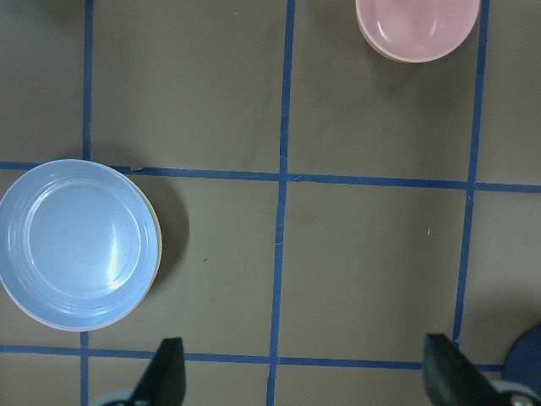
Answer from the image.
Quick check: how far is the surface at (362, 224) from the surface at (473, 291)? Approximately 17 centimeters
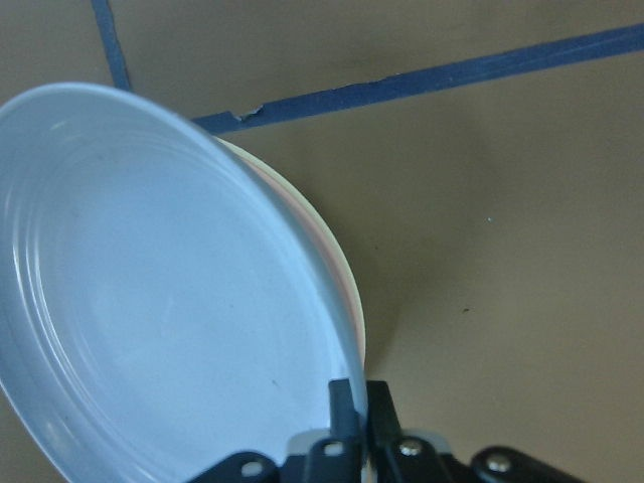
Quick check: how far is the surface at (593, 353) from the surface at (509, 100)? Approximately 13 centimeters
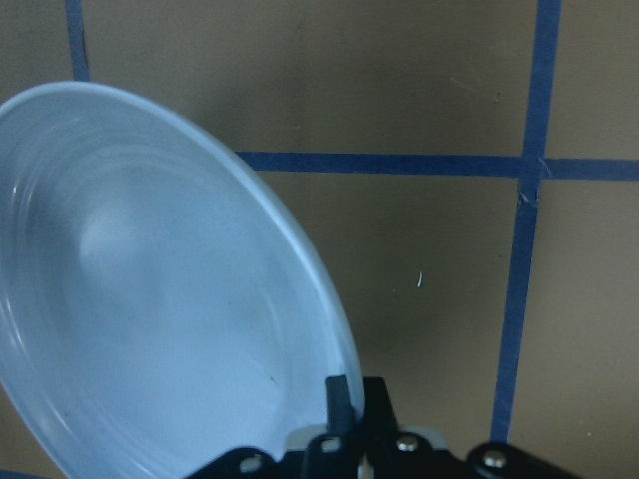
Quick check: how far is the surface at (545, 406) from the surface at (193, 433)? Approximately 18 centimeters
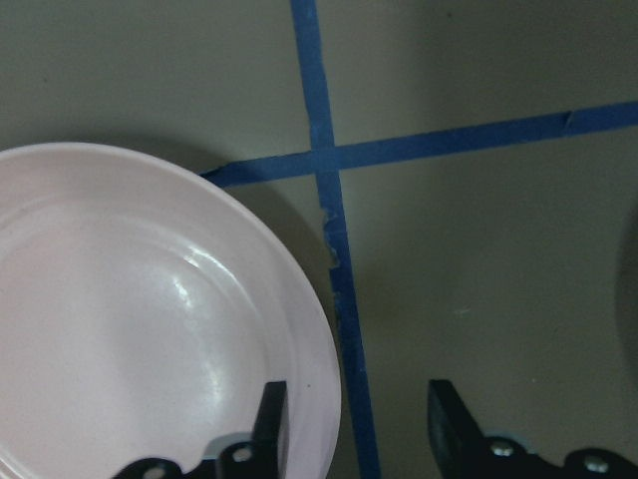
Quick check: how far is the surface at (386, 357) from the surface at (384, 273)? Approximately 4 centimeters
